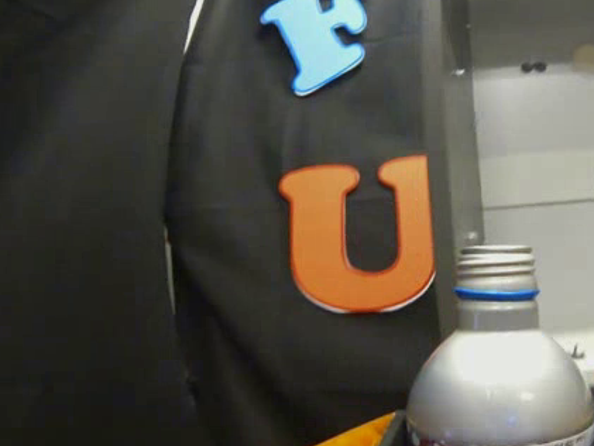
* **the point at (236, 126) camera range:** 92.6 centimeters
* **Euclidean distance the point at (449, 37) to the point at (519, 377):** 32.2 centimeters
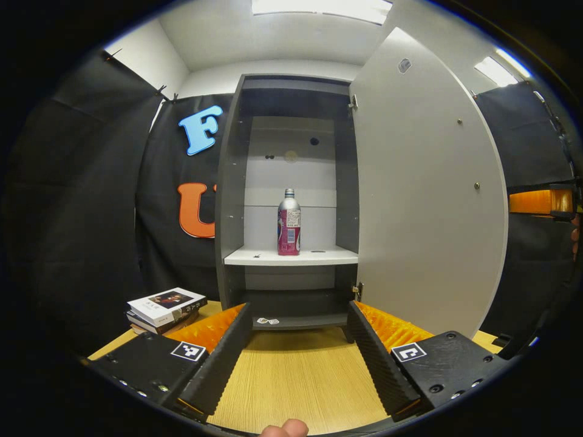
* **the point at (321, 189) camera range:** 73.1 centimeters
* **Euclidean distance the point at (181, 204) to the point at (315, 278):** 72.9 centimeters
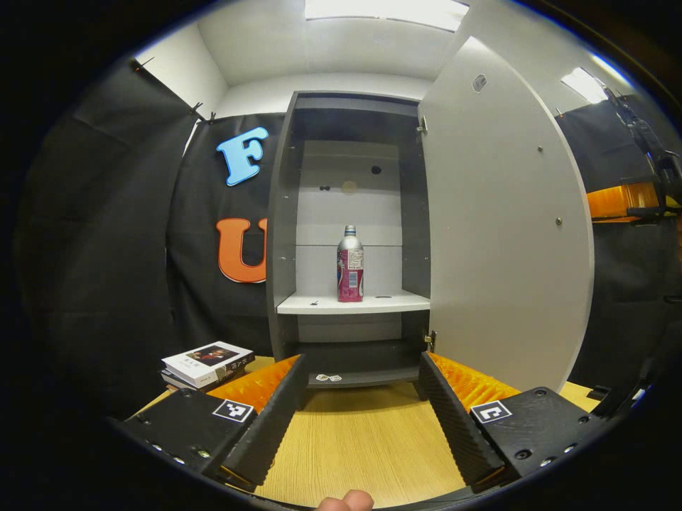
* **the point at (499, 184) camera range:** 25.4 centimeters
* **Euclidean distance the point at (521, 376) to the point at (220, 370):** 66.8 centimeters
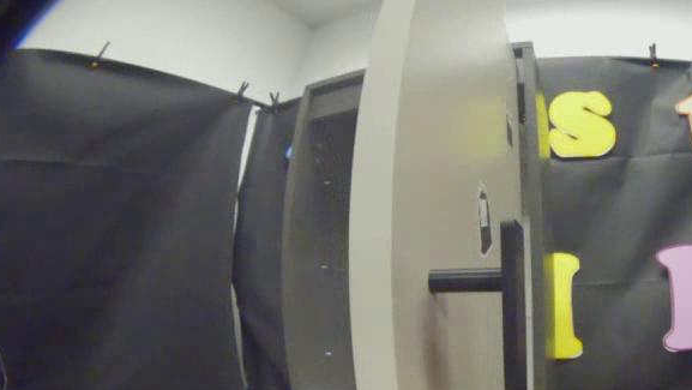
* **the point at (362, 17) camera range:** 188.6 centimeters
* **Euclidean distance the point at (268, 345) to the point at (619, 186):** 122.0 centimeters
